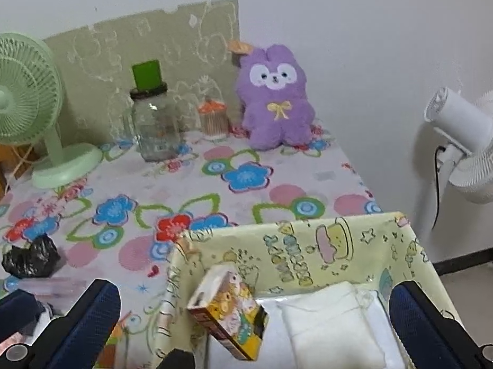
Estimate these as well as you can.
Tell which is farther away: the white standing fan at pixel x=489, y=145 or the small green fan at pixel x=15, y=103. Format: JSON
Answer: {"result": "white standing fan"}
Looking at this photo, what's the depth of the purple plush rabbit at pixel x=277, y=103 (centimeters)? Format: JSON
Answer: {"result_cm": 58.5}
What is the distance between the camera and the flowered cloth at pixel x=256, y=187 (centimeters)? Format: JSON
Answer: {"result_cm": 50.5}
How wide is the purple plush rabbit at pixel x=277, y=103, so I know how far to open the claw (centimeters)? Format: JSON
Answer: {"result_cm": 12.1}
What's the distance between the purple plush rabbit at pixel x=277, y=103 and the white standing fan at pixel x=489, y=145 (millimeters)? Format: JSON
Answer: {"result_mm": 474}
